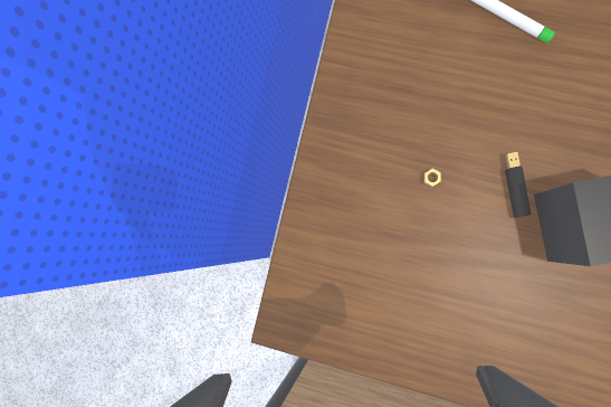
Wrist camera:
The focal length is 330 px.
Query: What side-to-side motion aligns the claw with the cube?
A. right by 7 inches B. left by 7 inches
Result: A.
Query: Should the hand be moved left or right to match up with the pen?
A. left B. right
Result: B.
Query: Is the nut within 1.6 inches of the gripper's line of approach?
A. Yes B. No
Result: B.
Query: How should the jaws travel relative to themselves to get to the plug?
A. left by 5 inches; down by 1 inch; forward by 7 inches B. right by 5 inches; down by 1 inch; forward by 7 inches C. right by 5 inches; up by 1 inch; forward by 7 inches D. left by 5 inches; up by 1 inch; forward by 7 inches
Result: C.
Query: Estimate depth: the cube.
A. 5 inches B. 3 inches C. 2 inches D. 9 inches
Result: D.
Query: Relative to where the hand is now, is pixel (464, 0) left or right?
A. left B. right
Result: B.
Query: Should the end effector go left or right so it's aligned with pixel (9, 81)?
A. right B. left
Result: B.
